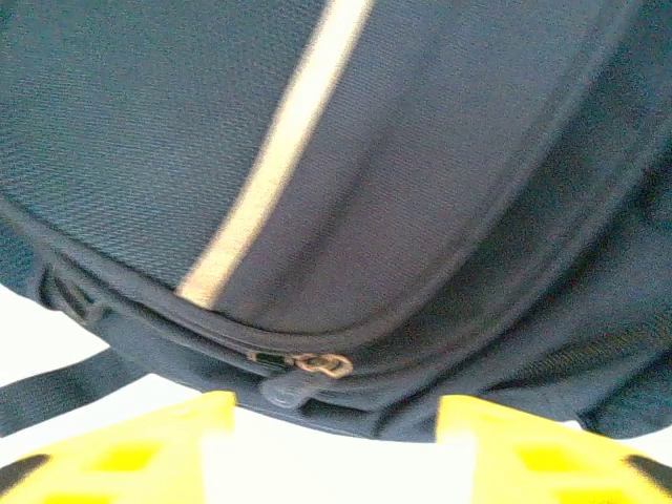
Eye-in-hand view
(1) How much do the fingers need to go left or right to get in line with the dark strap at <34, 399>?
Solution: For the dark strap at <34, 399>: 0.17 meters left.
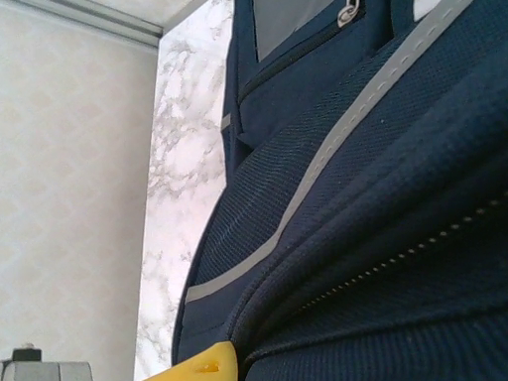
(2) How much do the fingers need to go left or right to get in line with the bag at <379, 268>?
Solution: For the bag at <379, 268>: 0.02 meters right.
